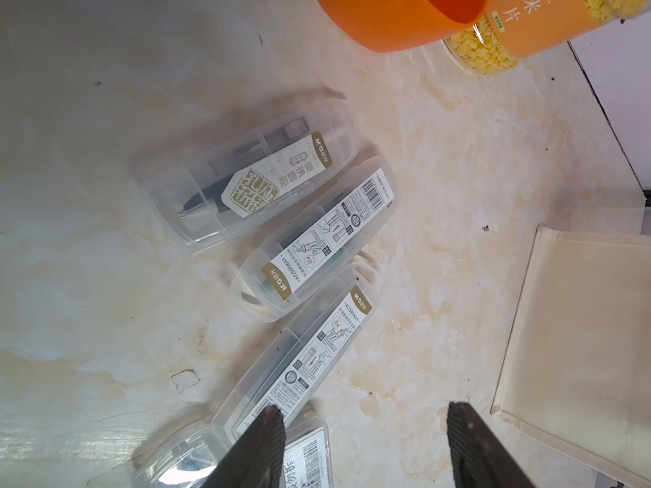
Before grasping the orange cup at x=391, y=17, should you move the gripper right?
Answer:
Yes
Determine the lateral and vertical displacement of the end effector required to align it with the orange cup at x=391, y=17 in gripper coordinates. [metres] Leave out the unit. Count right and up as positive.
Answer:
(0.017, 0.121)
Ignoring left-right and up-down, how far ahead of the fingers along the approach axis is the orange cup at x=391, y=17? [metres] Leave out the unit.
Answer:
0.161
